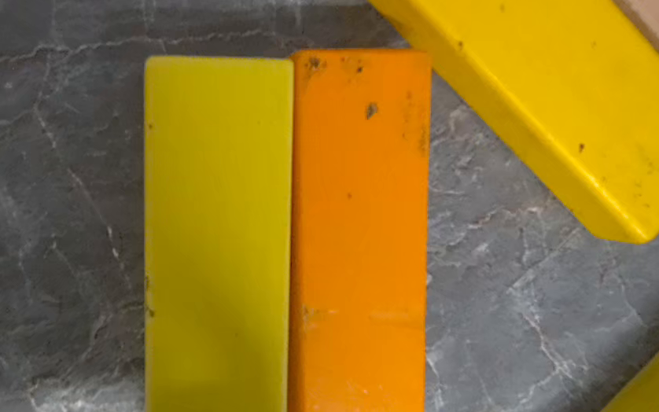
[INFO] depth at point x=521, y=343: 145 mm
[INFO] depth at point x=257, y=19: 116 mm
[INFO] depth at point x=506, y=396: 145 mm
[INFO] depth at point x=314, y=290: 112 mm
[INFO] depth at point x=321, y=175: 110 mm
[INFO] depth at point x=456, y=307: 138 mm
